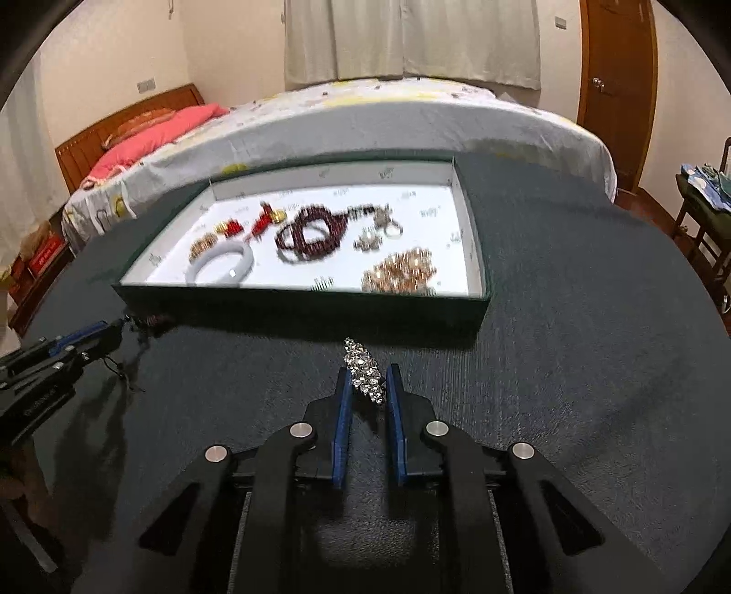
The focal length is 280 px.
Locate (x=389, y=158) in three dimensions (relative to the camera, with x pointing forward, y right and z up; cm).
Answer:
(28.2, 2.2, 16.4)

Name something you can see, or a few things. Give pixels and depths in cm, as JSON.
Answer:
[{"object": "silver rhinestone brooch", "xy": [364, 368], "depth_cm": 13.5}]

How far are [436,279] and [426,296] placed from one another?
0.194 feet

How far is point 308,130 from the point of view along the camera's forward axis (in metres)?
0.470

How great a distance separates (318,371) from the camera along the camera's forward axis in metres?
0.155

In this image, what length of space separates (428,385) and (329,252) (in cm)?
13.5

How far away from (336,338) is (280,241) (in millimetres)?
115

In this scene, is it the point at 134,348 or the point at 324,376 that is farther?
the point at 134,348

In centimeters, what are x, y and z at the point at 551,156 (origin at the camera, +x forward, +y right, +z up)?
(40.6, 35.7, 29.3)

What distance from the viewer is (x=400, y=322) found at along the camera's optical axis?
156 millimetres

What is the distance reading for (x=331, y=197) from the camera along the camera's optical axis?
29.5 cm

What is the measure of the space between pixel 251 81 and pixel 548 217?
2.235 meters

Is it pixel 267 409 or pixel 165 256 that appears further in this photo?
pixel 165 256

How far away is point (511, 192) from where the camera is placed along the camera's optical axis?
284mm

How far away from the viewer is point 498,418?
0.125m

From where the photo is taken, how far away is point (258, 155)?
1.671 ft

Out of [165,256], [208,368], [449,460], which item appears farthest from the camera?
[165,256]

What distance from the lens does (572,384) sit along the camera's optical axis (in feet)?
0.419
